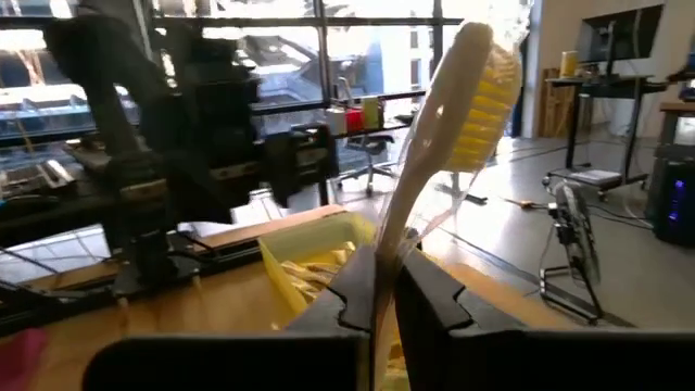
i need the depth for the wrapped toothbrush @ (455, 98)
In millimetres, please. around 79mm
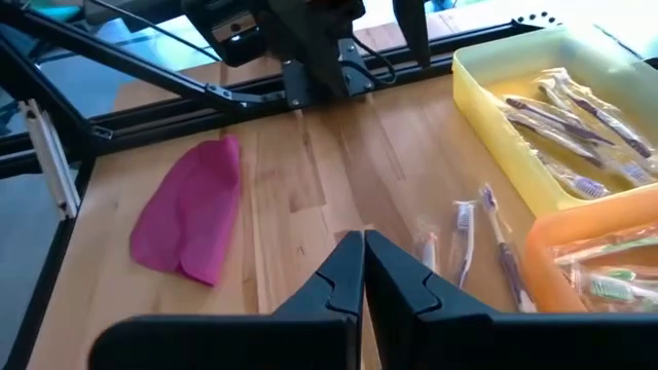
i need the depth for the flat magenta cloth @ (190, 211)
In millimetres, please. around 399mm
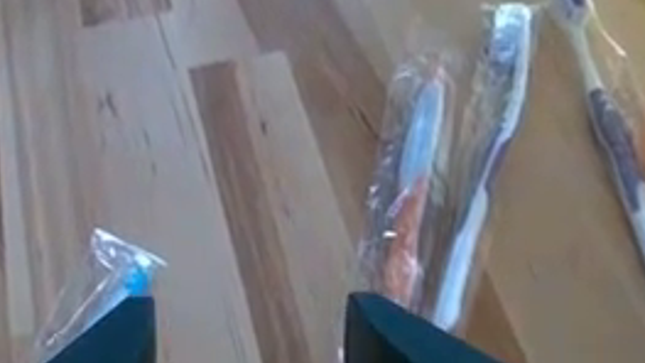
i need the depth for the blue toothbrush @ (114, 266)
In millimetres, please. around 295mm
